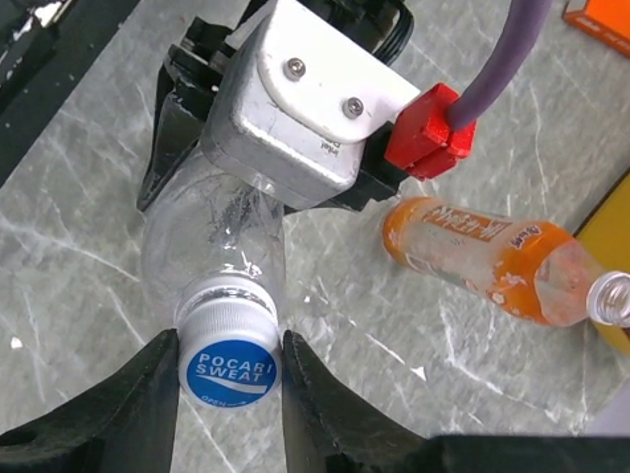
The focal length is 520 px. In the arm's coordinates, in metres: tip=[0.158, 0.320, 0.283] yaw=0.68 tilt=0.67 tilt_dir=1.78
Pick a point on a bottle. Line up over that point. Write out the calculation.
Bottle: at (531, 268)
Going straight down, the gripper lands at: (229, 343)
Gap right in the picture ≈ 0.221 m
Gap up in the picture ≈ -0.023 m, after correcting for the viewing angle (in raw pixels, the point is above the landing spot)
Picture right, in the arm's axes = (cos(yaw), sin(yaw)) = (cos(0.68), sin(0.68)) = (0.778, 0.629)
Picture up, in the arm's axes = (-sin(yaw), cos(yaw)) = (-0.629, 0.778)
Move = gap right * picture right + gap up * picture up = 0.221 * (0.778, 0.629) + (-0.023) * (-0.629, 0.778) = (0.186, 0.121) m
Goal = tip + move = (0.158, 0.320) + (0.186, 0.121) = (0.344, 0.441) m
Distance to move = sqrt(0.186^2 + 0.121^2) = 0.222 m
Lined up to begin with (within 0.02 m)? 0.222 >= 0.02, so no
